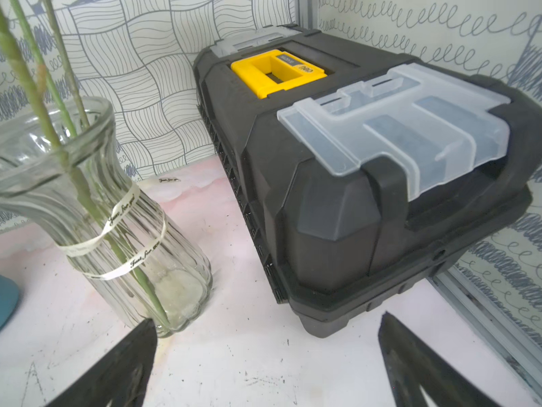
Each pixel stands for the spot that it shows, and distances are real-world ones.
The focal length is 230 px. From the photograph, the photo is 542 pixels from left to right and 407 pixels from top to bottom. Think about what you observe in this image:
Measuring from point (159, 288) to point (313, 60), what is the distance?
26.4 centimetres

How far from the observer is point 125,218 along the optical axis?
16.8 centimetres

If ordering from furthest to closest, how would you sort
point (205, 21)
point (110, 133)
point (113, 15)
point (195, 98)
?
1. point (195, 98)
2. point (205, 21)
3. point (113, 15)
4. point (110, 133)

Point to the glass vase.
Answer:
[111, 218]

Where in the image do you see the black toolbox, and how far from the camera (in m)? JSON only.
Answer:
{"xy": [364, 176], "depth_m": 0.119}

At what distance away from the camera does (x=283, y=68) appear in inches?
10.16

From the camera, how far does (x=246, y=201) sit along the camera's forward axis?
21.8 cm

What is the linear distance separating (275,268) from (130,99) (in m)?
0.401

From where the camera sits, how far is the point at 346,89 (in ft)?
0.593

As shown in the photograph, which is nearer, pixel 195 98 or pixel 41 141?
pixel 41 141

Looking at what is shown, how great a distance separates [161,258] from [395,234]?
182mm

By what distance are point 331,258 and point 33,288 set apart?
1.423ft

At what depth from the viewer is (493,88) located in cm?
15.3

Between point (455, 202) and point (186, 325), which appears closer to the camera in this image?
point (455, 202)

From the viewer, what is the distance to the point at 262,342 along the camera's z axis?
24.0 centimetres

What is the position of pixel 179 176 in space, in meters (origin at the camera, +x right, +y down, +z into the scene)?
(-0.185, -0.050, 0.451)

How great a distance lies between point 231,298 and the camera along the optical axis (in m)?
0.274

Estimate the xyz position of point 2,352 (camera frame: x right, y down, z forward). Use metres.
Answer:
(-0.322, 0.167, 0.266)

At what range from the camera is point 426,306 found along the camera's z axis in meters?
0.242
